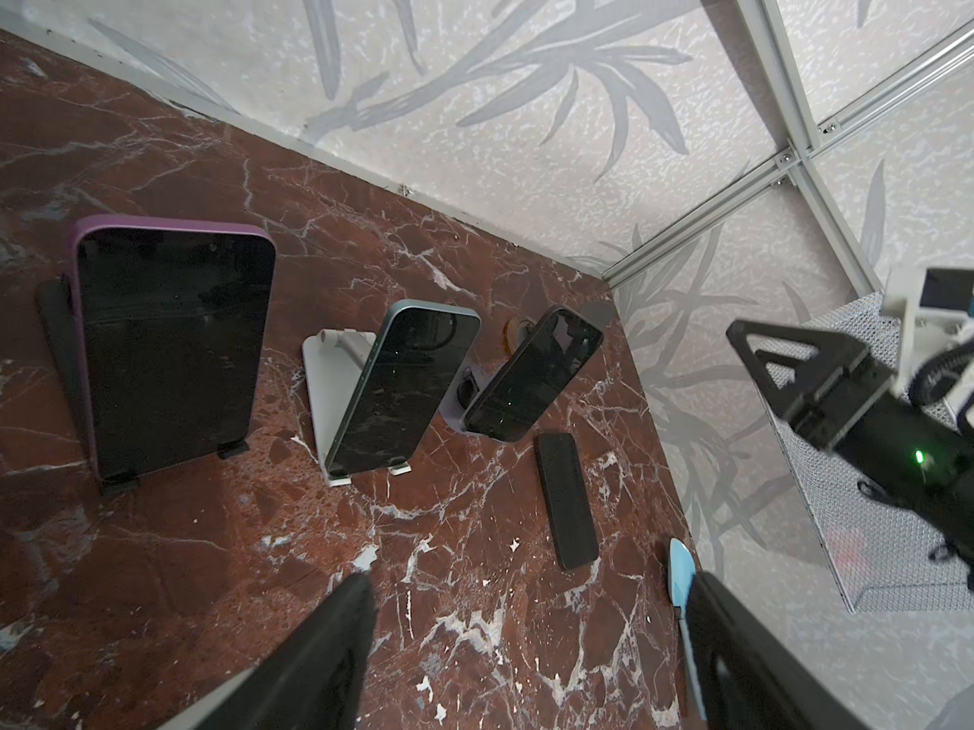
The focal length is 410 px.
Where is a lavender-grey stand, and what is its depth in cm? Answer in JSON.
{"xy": [451, 414], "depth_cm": 42.9}
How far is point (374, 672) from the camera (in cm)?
29.2
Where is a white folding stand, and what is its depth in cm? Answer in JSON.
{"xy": [322, 361], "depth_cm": 34.1}
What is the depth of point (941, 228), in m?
0.560
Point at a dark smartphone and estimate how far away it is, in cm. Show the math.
Location: (534, 373)
Edges: (483, 434), (583, 317)
Span in the image = sqrt((583 - 483)^2 + (434 - 317)^2) = 154 px
Real span ≈ 14.6 cm
Depth = focal length * real span / span in the image = 410 * 14.6 / 154 = 38.9 cm
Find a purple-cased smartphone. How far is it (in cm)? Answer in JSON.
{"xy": [170, 353], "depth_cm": 19.9}
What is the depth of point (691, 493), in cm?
76.1
